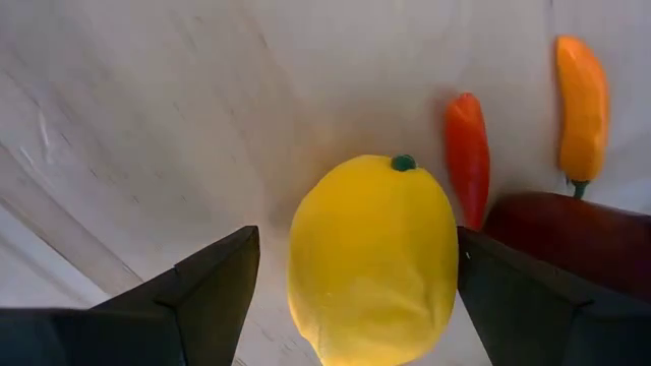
<question>Scanning upward from the bottom edge of the image, which of the red pepper at <467, 158> or the lemon at <371, 258> do you hit last?</question>
<answer>the red pepper</answer>
<question>Which direction, right or left from the camera's perspective, does the red pepper at <467, 158> travel if someone pushes it directly toward the orange pepper at <581, 107>?</question>
<answer>right</answer>
<question>If the aim is to nudge the dark red fruit at <575, 239> so it ends up further from the lemon at <371, 258>, should the gripper contact the dark red fruit at <575, 239> on its right or left side from the camera's perspective?</question>
<answer>left</answer>
<question>A bar sliding in from the right side of the image would reach which one last, the lemon at <371, 258> or the orange pepper at <581, 107>?</question>
<answer>the lemon</answer>
<question>In a left-right flipped copy of this picture, which side would the red pepper at <467, 158> be on relative to the dark red fruit at <575, 239>, right or left?</question>
<answer>right</answer>
